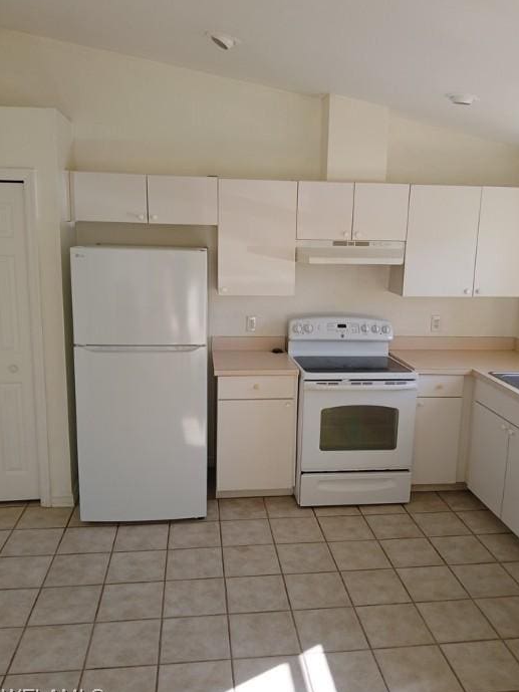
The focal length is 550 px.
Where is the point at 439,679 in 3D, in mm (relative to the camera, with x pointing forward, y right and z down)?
(2209, 713, 1321)

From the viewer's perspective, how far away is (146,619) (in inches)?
99.2

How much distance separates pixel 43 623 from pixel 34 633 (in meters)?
0.06

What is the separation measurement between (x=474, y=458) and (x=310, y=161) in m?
2.22

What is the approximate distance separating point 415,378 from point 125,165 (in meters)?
2.27

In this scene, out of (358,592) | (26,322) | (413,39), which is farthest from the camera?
(26,322)

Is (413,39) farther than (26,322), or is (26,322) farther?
(26,322)

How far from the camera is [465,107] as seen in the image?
3.10 meters

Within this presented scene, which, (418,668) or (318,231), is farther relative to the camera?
(318,231)

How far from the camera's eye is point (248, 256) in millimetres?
3403

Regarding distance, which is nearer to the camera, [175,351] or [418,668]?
[418,668]

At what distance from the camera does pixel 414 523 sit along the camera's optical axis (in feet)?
11.0

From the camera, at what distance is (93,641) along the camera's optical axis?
2.39 m

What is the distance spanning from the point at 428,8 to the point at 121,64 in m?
2.17

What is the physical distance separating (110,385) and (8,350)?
0.70 metres

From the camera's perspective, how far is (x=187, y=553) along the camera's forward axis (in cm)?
302

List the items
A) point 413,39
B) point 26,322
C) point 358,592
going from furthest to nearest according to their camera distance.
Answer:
point 26,322, point 358,592, point 413,39

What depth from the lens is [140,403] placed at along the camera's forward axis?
124 inches

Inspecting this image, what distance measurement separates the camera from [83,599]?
2.65 meters

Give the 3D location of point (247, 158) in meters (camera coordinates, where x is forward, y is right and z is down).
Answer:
(3.63, -0.08, -1.24)

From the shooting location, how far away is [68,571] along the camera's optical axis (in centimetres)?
285

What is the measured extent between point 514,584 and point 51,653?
86.4 inches

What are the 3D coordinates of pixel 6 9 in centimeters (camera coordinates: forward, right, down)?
(290, -133, -177)
